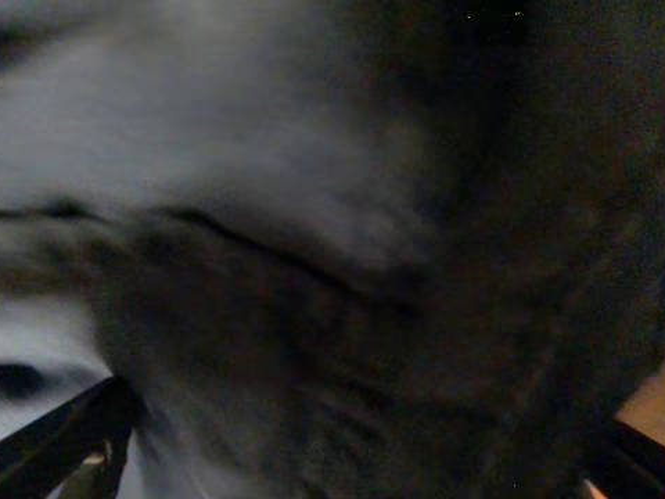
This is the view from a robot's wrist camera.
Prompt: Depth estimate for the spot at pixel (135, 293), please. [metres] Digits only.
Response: 0.098

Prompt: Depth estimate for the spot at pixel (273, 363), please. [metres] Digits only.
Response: 0.098

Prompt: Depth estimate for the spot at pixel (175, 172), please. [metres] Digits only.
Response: 0.095

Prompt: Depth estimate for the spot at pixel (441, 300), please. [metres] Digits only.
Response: 0.094

